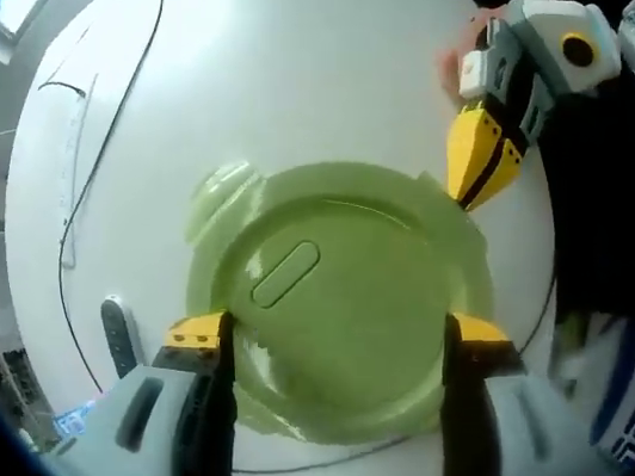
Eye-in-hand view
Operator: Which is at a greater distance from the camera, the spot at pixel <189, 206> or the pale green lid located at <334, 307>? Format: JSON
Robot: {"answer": "spot at pixel <189, 206>"}
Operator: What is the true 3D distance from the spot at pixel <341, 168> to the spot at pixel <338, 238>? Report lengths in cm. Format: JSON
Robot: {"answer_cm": 3.4}
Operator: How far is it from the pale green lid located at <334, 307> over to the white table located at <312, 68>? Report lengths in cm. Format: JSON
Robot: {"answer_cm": 20.1}
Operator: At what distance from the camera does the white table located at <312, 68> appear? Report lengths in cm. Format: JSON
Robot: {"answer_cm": 19.3}
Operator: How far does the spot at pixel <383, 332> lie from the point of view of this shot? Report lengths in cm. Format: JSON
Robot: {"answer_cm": 11.6}
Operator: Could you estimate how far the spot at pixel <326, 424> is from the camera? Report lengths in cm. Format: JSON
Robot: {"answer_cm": 11.1}
